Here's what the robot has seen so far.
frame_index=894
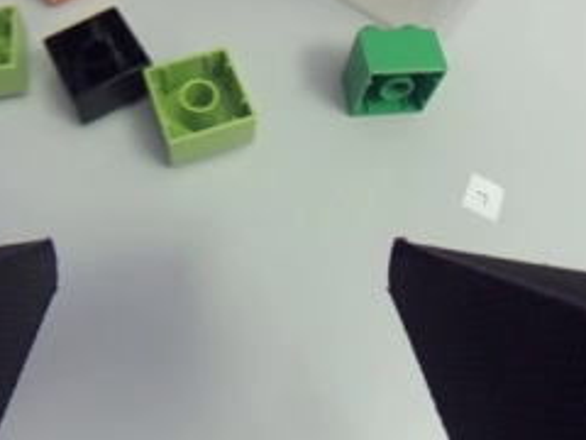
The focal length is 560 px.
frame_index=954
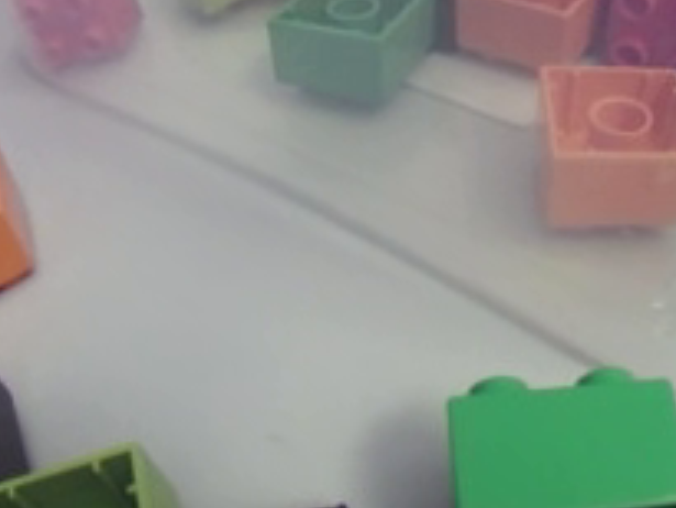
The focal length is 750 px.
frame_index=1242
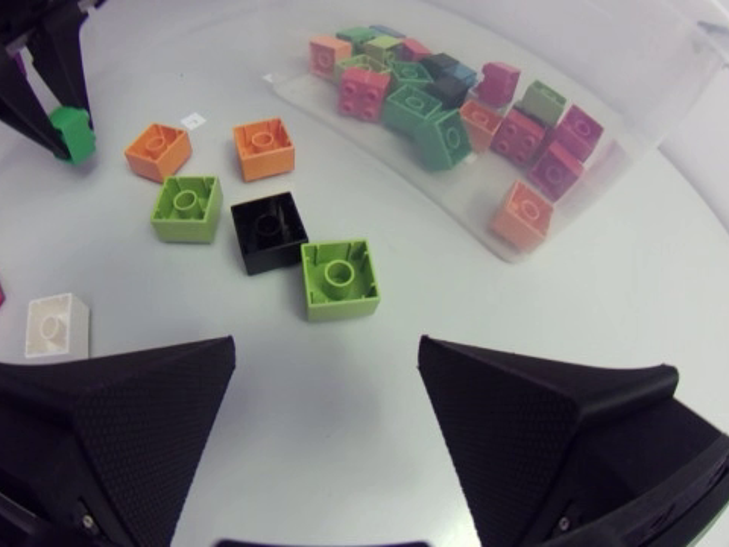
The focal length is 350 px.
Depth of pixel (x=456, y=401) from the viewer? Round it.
around 8 centimeters
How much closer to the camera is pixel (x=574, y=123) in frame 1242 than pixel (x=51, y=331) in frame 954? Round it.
5 centimeters
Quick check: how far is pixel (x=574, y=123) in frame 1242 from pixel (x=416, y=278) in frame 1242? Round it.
around 11 centimeters
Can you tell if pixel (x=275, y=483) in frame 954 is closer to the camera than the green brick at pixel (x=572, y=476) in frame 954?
no
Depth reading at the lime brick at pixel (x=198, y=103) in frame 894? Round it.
around 20 centimeters
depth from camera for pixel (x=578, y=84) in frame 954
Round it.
around 9 centimeters
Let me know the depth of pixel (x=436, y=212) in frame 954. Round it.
around 14 centimeters
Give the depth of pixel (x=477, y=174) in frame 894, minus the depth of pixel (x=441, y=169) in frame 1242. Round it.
3 centimeters
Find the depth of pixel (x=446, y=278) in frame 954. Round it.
around 15 centimeters
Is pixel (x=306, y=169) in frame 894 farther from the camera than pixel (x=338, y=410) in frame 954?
yes
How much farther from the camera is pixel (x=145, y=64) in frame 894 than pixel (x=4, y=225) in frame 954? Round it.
3 centimeters
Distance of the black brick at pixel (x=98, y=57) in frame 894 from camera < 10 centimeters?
no
